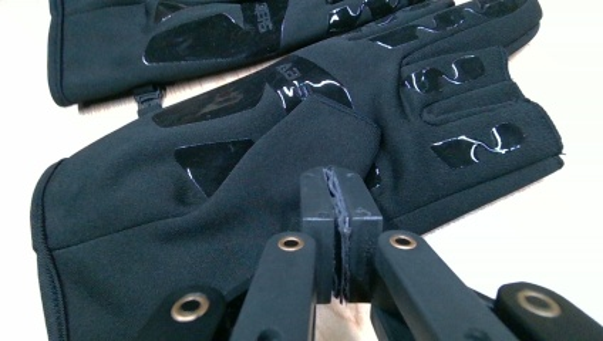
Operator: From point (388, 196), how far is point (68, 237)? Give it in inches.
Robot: I get 4.8 in.
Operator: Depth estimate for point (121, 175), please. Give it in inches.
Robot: Close to 4.8 in.
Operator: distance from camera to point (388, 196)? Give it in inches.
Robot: 4.8 in, roughly.
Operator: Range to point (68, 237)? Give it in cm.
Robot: Roughly 11.2 cm.
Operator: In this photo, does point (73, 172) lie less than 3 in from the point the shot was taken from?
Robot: no
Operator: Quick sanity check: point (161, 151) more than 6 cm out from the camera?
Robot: yes
